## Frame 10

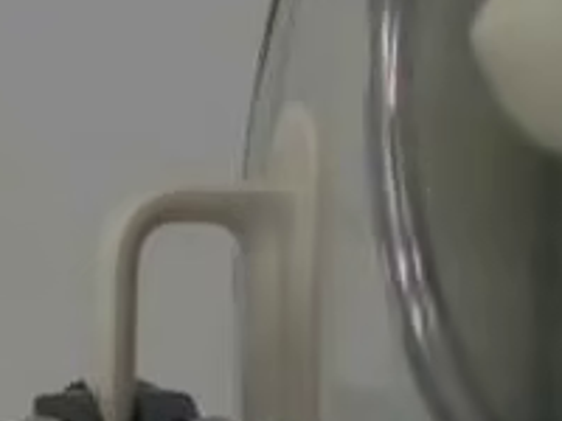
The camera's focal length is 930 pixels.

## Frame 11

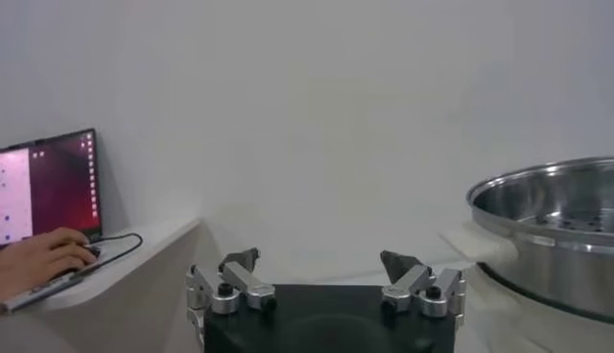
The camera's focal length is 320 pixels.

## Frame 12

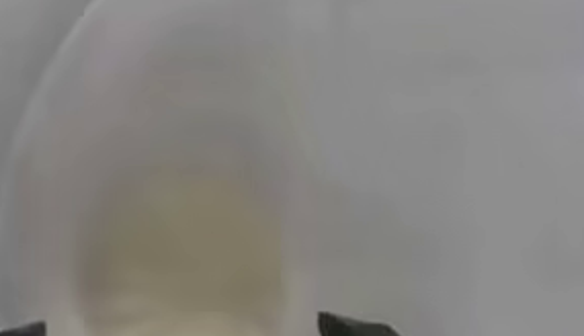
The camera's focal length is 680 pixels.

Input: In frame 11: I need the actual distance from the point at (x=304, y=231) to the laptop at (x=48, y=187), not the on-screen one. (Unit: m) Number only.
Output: 0.608
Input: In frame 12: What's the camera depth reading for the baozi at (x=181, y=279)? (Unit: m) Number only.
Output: 0.257
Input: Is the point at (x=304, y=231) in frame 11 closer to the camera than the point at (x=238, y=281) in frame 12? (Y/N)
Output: N.
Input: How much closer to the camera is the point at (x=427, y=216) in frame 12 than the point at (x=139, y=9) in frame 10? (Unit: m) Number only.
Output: 0.210
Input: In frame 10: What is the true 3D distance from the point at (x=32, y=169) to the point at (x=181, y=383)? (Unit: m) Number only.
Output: 0.148
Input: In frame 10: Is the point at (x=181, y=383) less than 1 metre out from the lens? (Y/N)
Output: Y.
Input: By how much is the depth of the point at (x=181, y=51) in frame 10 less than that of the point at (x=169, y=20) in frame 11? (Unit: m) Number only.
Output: 0.175
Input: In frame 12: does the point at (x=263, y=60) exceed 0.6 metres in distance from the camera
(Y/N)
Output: N.
